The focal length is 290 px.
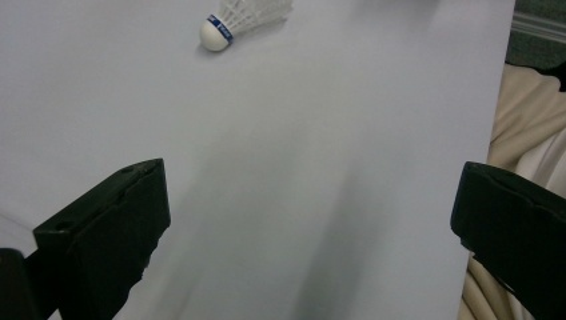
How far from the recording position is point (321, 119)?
226 millimetres

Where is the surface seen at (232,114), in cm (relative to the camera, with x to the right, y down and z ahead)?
(-4.0, -3.7, 23.3)

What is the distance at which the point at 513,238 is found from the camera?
7.0cm

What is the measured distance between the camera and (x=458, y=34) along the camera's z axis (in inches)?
9.95

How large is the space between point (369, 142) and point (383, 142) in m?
0.011

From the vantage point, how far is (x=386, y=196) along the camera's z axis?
199 millimetres

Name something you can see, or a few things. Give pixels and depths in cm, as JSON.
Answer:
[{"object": "shuttlecock", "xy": [243, 16], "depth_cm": 24.2}]

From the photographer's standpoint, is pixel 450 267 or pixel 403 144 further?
pixel 403 144

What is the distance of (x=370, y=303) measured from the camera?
17.3 cm

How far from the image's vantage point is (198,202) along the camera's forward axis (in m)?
0.204

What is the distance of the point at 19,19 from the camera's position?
29.4cm

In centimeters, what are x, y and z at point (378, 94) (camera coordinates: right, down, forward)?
(7.7, -5.3, 23.3)

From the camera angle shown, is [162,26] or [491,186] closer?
[491,186]

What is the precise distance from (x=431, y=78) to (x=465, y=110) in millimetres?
37

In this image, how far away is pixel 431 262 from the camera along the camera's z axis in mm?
180

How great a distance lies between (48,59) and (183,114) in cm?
15.4

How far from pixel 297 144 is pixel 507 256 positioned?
0.518 ft

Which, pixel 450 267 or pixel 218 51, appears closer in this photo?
pixel 450 267
